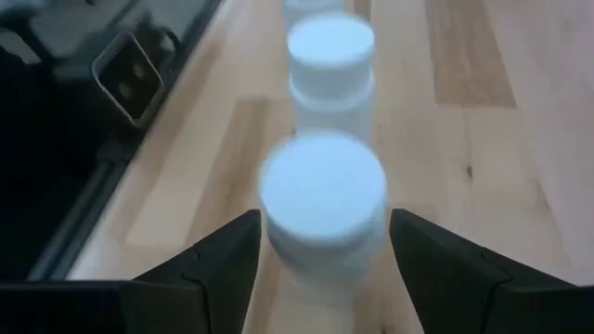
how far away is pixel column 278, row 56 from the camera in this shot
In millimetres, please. The camera is separated from pixel column 278, row 56 by 233 millimetres.
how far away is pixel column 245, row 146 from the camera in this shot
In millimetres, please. The camera is separated from pixel column 245, row 146 by 186 millimetres.
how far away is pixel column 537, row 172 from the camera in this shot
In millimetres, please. The camera is separated from pixel column 537, row 172 by 155 millimetres.
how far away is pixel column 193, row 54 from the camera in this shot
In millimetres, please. The camera is separated from pixel column 193, row 54 by 247 millimetres.
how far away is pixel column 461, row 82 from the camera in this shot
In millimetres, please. The camera is separated from pixel column 461, row 82 by 196 millimetres.
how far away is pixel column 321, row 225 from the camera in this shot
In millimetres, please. The camera is separated from pixel column 321, row 225 by 84 millimetres.
